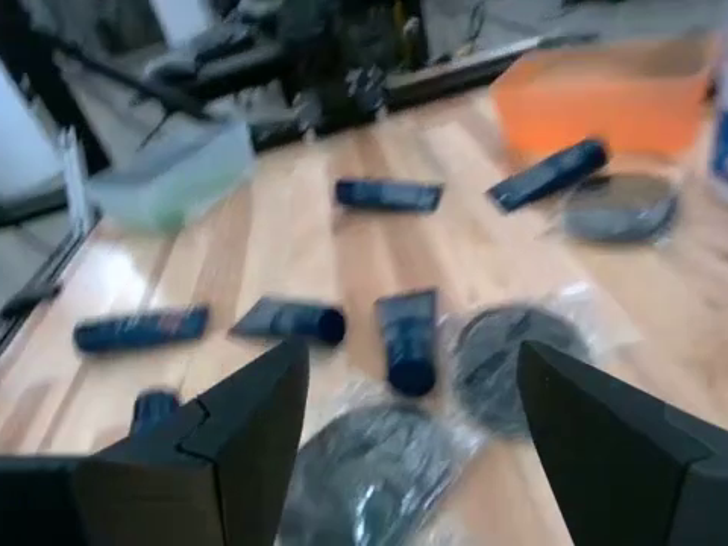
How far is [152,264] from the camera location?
522 millimetres

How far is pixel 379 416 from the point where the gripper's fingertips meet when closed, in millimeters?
175

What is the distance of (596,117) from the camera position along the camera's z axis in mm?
451

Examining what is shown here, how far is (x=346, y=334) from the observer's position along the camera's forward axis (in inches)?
13.75

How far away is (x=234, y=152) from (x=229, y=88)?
558mm

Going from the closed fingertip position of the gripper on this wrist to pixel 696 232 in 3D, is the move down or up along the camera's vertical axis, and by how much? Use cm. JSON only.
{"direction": "up", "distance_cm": 4.7}

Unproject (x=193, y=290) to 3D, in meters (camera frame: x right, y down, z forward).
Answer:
(-0.157, 0.016, 0.456)

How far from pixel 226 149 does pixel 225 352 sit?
0.334 m

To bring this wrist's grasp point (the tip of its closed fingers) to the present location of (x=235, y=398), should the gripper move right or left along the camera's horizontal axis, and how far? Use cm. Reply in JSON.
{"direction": "left", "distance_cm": 3.1}

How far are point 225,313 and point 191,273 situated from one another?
0.096 metres

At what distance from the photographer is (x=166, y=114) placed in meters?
0.762

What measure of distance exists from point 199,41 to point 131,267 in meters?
0.930

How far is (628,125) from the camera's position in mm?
440

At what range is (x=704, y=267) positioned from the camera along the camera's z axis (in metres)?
0.312

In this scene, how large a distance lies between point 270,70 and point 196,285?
80.9 cm

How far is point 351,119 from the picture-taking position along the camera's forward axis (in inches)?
28.06

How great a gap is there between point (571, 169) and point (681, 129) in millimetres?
104

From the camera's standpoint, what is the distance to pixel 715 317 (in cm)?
27.9

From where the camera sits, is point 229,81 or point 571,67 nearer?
point 571,67

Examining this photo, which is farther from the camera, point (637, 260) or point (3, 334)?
point (3, 334)

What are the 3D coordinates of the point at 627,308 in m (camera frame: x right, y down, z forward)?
(0.162, 0.022, 0.301)

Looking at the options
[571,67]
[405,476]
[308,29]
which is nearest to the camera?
[405,476]

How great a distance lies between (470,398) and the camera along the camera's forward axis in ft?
0.885

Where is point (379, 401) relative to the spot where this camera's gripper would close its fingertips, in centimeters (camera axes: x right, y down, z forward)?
(-0.2, 5.5, 17.7)

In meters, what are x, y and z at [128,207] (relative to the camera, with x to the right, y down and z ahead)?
(-0.266, -0.074, 0.557)

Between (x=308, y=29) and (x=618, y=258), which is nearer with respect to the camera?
(x=618, y=258)

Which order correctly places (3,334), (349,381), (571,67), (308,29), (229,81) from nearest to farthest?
(349,381) < (3,334) < (571,67) < (308,29) < (229,81)
